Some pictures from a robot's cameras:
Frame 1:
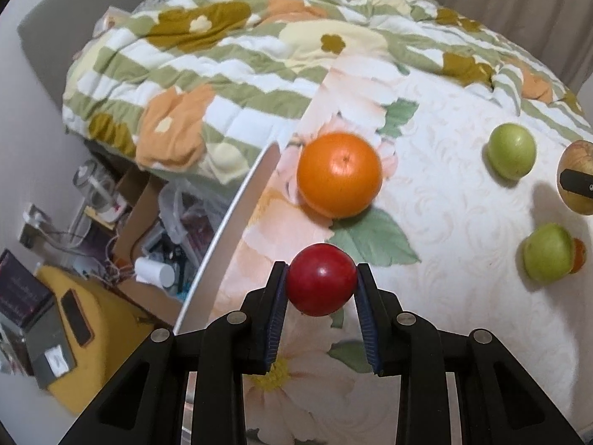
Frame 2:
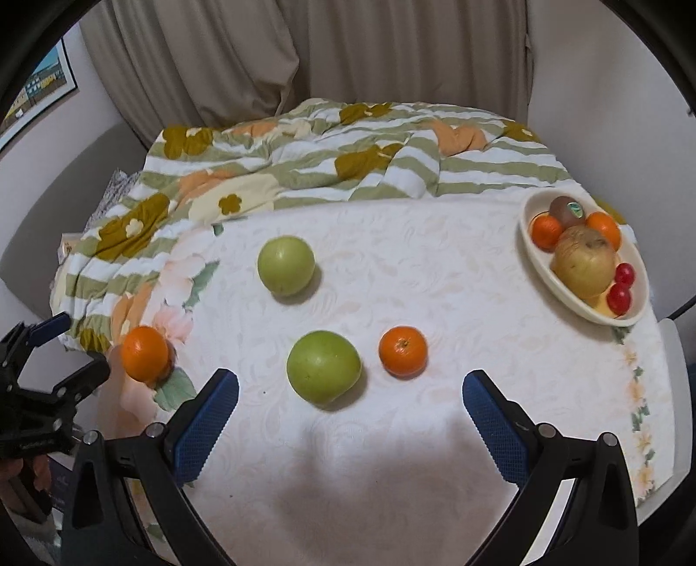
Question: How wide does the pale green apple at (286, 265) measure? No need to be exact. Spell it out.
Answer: Five centimetres

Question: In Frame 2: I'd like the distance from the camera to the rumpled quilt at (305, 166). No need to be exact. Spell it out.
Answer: Seventy centimetres

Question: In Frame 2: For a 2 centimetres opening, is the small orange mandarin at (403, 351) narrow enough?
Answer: Nope

